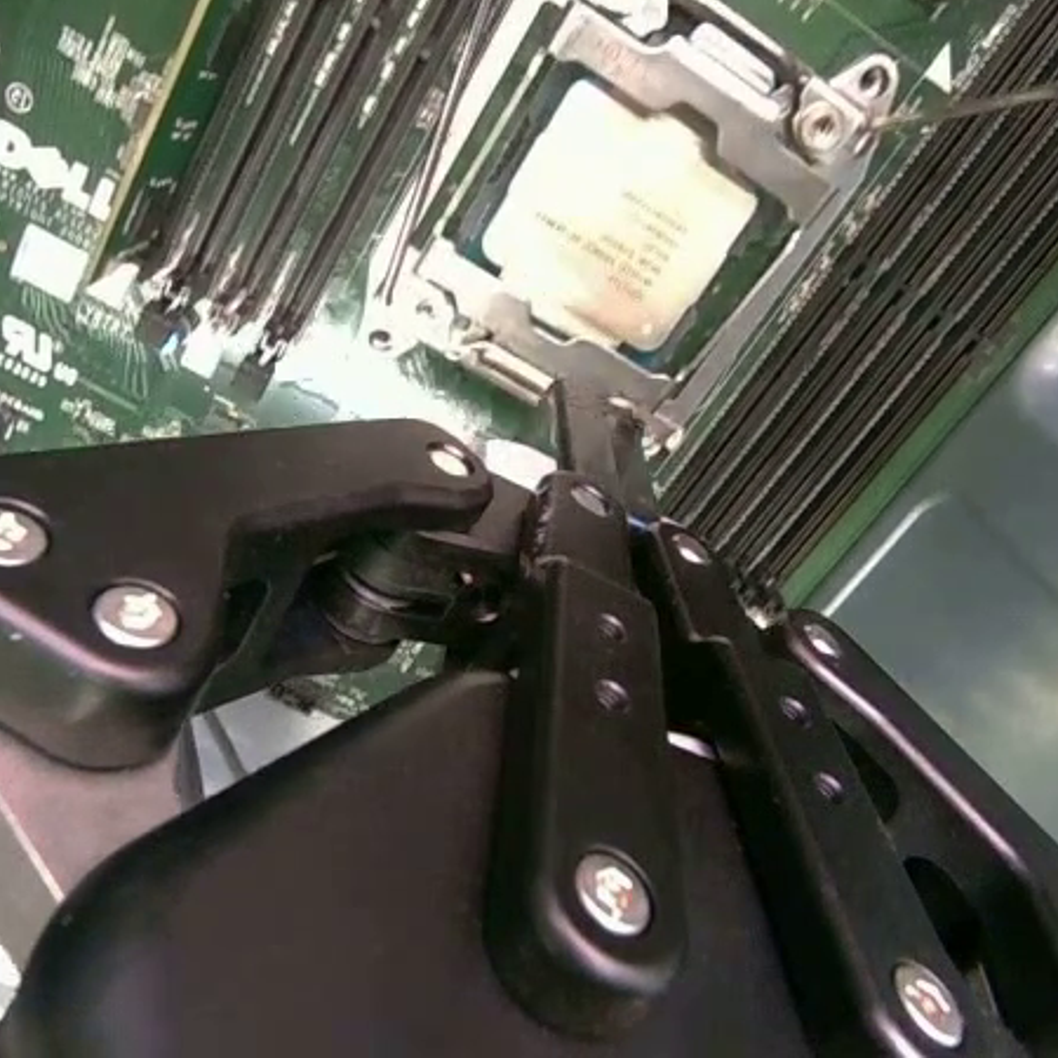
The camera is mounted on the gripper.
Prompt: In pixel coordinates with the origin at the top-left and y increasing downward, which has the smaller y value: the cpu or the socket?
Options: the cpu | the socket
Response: the socket

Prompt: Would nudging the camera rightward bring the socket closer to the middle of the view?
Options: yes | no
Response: yes

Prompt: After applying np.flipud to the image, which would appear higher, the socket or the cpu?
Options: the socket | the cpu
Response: the cpu

